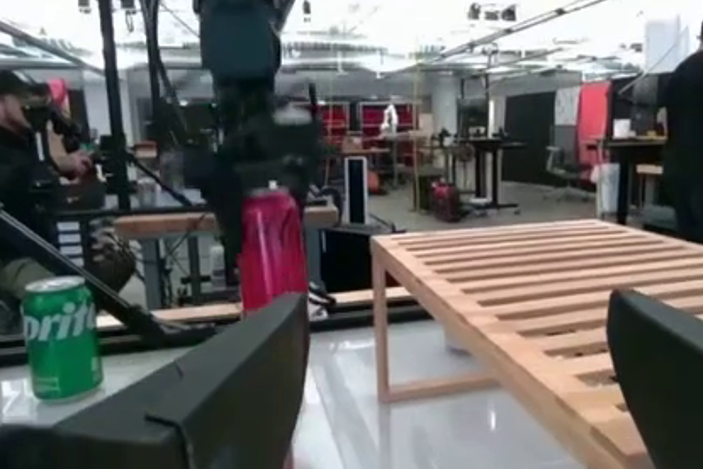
physical length of the green can at pixel (58, 303) = 127mm
distance from camera to the red cola can at pixel (274, 252) = 532mm
camera-to-green can at pixel (58, 303) distance = 571mm
